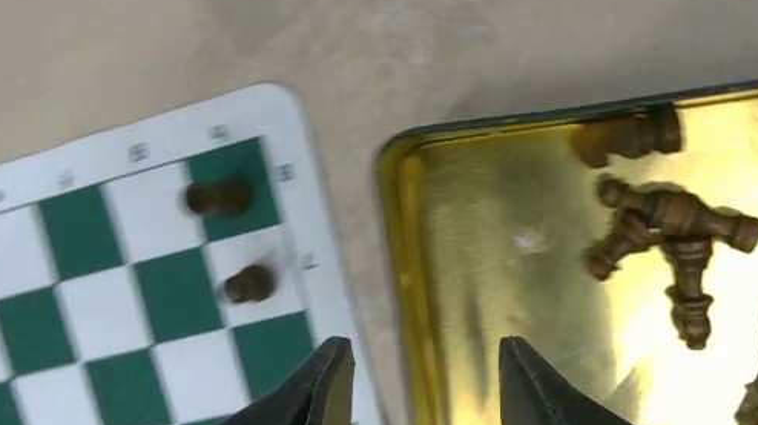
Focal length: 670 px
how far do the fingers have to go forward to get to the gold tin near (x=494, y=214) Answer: 0.103m
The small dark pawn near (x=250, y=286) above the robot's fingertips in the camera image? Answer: yes
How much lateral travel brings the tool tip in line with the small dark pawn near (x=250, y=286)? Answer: left by 0.072m
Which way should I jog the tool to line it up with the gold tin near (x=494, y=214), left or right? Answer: right
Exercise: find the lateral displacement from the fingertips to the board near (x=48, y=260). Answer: left by 0.169m
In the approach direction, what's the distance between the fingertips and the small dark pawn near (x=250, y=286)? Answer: 0.085m
